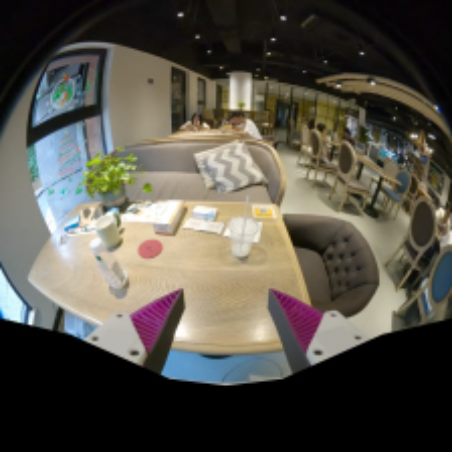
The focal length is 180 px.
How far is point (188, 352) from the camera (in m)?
0.317
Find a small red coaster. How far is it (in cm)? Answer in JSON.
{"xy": [150, 249], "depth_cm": 55.7}
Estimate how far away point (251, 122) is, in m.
2.508
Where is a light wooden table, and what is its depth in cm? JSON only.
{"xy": [202, 283], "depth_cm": 46.4}
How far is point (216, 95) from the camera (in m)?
5.104
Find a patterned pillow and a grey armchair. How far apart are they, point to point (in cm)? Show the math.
Patterned pillow: at (229, 166), depth ~ 133.9 cm
Grey armchair: at (335, 259), depth ~ 77.9 cm
Offset in the image plane ~ 84.4 cm
Depth offset = 133.9 - 77.9 = 56.0 cm
Total distance = sqrt(offset in the image plane**2 + depth offset**2) = sqrt(84.4**2 + 56.0**2) = 101.3 cm
